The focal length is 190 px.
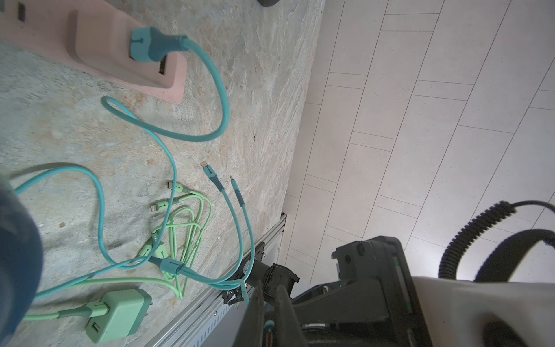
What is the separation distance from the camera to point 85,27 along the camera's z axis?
0.104 meters

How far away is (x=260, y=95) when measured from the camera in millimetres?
381

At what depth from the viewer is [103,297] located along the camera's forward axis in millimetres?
205

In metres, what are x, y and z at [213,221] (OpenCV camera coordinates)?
(-0.100, 0.067, 0.350)

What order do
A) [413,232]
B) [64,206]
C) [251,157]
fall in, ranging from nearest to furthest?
[64,206] < [251,157] < [413,232]

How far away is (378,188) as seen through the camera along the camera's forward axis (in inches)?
25.54

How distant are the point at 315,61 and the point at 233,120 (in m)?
0.483

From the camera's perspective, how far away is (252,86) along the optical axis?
13.63 inches

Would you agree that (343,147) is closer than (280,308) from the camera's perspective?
No

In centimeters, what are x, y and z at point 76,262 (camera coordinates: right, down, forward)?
(-17.3, 6.8, 17.4)

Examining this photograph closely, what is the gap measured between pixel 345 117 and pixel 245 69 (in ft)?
1.454

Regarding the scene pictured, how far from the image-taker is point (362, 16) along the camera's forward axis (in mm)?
579

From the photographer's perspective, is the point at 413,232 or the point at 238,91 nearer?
the point at 238,91

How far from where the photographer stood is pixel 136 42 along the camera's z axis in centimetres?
10.1

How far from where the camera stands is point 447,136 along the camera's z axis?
55.2 centimetres

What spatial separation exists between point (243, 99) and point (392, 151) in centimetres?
51.8

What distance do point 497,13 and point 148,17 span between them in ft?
2.501
